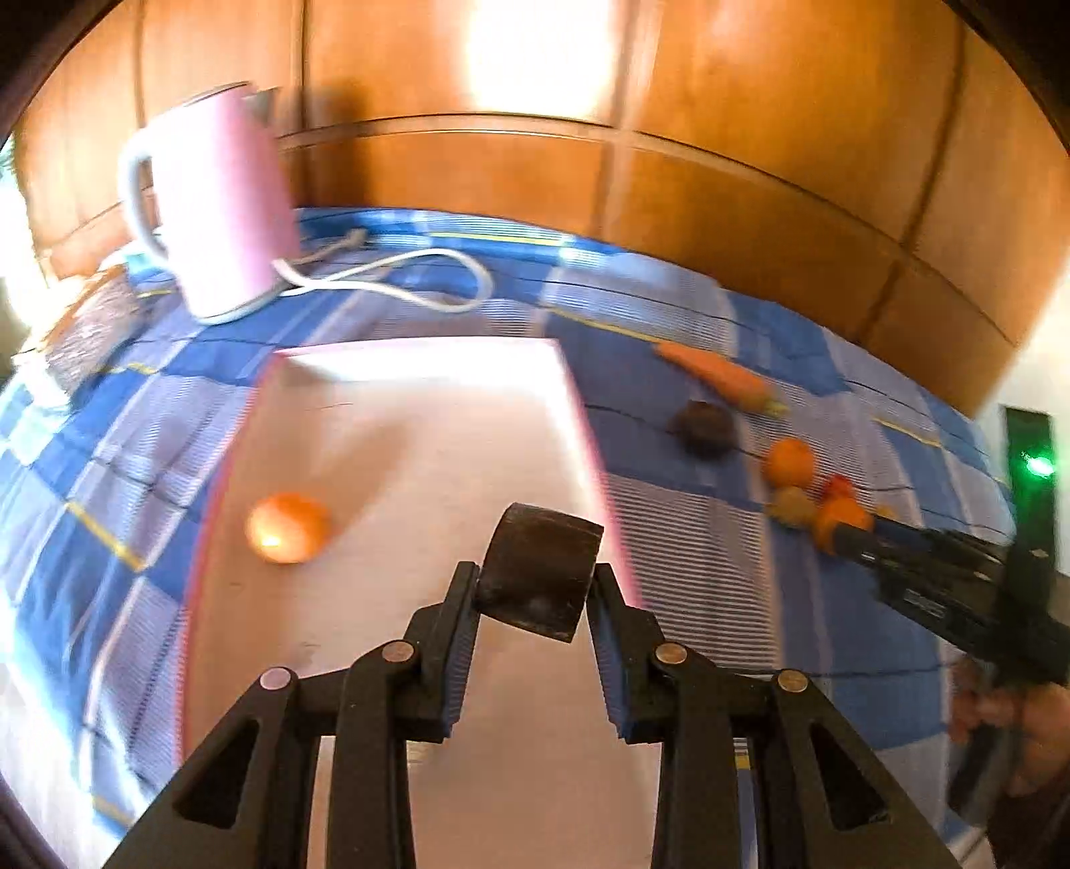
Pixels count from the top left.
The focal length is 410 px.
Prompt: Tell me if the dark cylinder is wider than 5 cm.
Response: no

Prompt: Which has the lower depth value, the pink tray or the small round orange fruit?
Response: the small round orange fruit

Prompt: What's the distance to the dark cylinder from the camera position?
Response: Depth: 10.0 cm.

